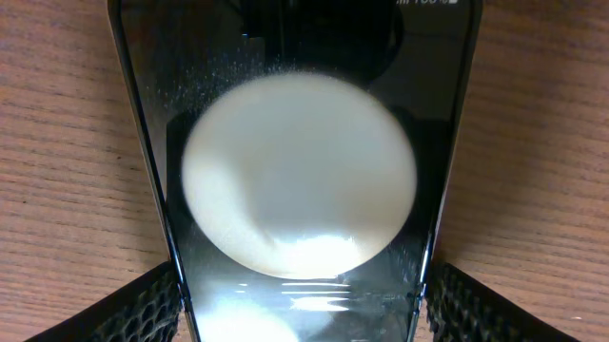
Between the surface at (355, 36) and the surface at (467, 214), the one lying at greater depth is the surface at (467, 214).
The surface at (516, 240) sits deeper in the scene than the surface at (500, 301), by 2 cm.
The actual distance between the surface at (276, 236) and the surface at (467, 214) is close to 5 cm.
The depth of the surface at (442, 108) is 7 cm.
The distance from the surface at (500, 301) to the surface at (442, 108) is 4 cm.
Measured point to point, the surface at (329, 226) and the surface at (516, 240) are 6 cm apart.
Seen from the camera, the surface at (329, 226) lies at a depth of 8 cm.
